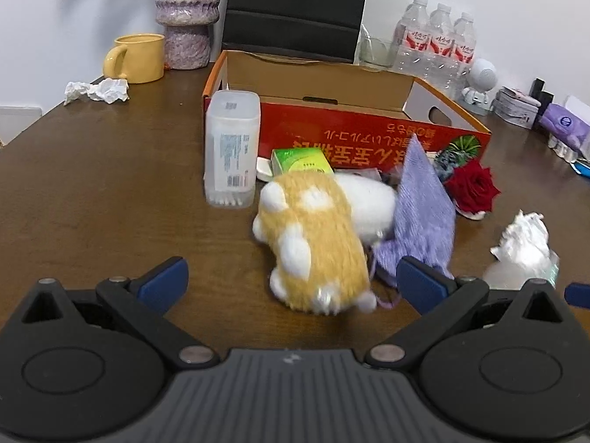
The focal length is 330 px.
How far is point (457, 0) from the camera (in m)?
0.615
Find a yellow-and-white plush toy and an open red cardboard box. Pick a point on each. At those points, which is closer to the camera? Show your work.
Yellow-and-white plush toy: at (317, 244), depth ≈ 17.6 cm
Open red cardboard box: at (365, 137), depth ≈ 32.2 cm
Comparison: 17.6 < 32.2
Closer: yellow-and-white plush toy
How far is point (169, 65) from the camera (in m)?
0.596
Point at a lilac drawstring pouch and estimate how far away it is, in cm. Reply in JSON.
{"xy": [424, 218], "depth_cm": 23.7}
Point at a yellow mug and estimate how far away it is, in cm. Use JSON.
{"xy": [137, 58], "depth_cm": 48.5}
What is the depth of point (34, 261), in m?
0.181
